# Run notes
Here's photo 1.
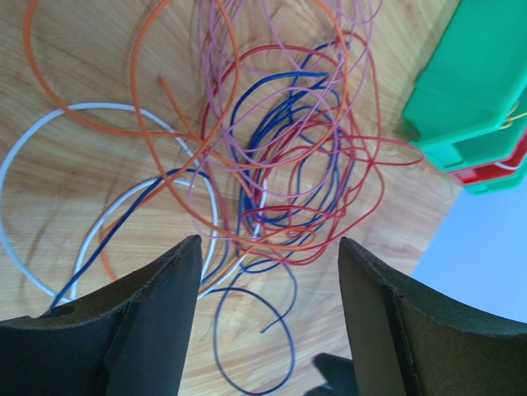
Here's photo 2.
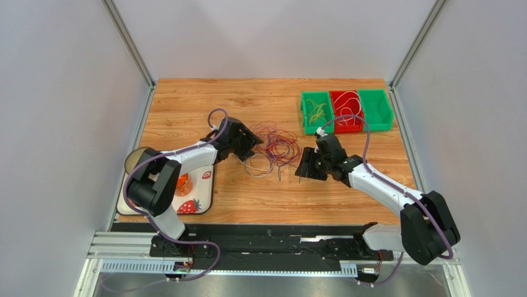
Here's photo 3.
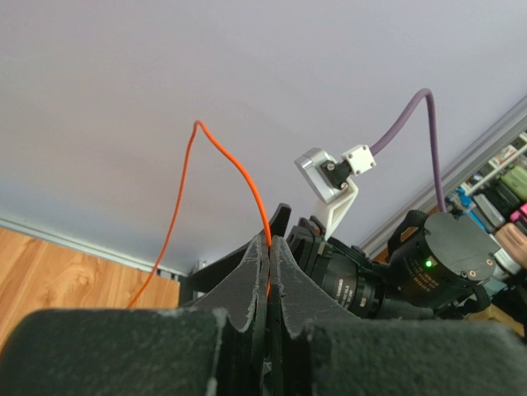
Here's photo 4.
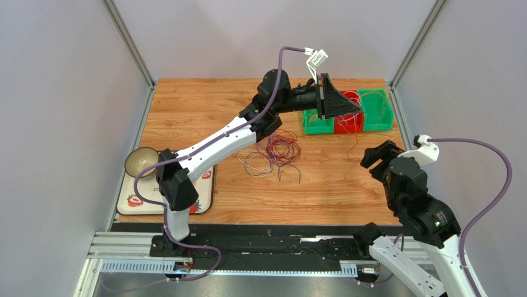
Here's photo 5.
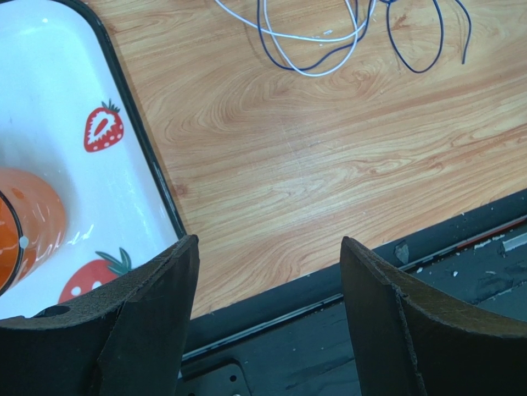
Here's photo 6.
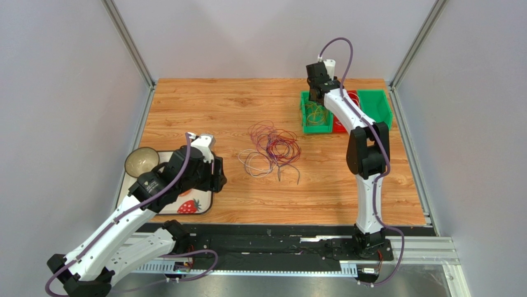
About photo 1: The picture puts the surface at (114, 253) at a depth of 0.17 meters.
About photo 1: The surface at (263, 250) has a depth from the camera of 0.27 meters.
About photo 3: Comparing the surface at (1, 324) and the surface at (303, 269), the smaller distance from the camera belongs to the surface at (303, 269).
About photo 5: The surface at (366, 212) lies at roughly 0.35 meters from the camera.
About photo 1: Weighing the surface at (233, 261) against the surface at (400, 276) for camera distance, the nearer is the surface at (400, 276).
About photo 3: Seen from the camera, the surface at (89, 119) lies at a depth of 0.52 meters.
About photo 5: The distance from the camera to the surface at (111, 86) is 0.29 meters.
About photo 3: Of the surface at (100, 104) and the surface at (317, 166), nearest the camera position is the surface at (317, 166).
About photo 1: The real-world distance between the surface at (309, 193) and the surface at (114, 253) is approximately 0.15 meters.
